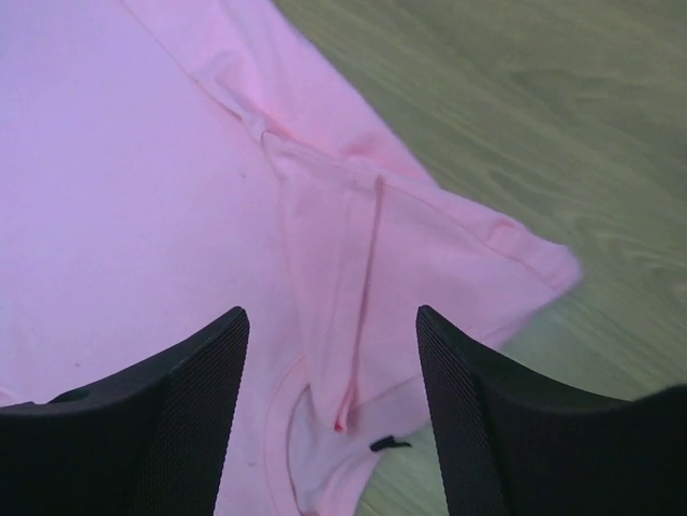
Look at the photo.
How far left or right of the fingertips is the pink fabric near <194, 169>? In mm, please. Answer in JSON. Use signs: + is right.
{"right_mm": -101}
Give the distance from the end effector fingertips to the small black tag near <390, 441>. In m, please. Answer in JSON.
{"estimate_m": 0.156}
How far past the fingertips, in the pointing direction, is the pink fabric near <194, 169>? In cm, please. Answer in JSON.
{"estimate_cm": 16.1}
